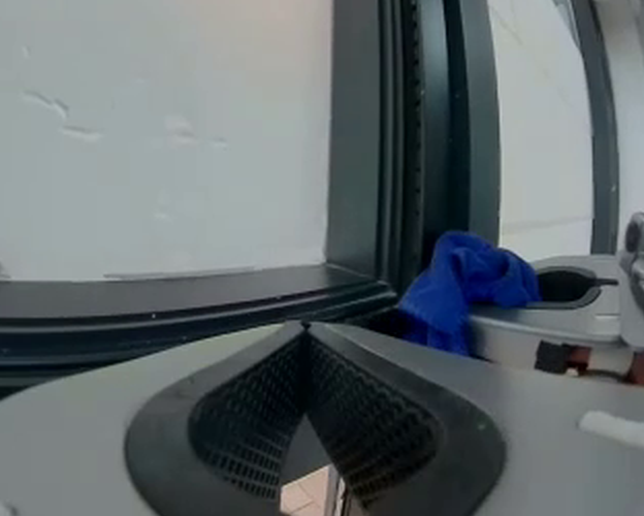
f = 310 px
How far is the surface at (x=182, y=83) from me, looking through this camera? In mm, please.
Around 163 millimeters.
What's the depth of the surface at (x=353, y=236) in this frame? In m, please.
Depth: 0.232 meters.
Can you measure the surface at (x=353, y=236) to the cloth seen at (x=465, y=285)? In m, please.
It's about 0.090 meters.
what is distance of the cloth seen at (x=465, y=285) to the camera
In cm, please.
Roughly 16.8 centimeters from the viewpoint.
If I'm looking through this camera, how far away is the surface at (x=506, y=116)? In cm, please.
Depth: 47.1 centimeters.
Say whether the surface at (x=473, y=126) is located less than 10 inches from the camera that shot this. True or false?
true
